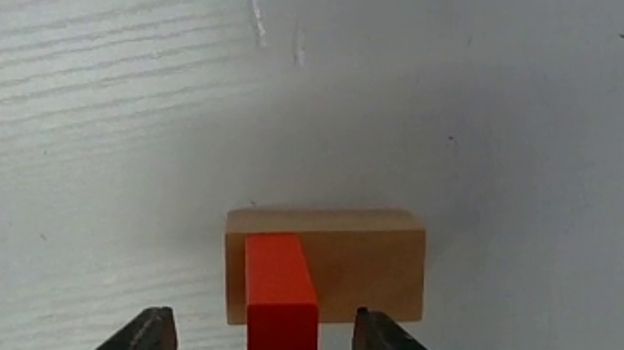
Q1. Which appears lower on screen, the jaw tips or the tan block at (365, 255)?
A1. The jaw tips.

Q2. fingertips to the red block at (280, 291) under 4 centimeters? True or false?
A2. True.

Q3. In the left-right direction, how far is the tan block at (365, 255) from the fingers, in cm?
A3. right by 2.5

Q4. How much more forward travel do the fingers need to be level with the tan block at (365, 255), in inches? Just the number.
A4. 1.1

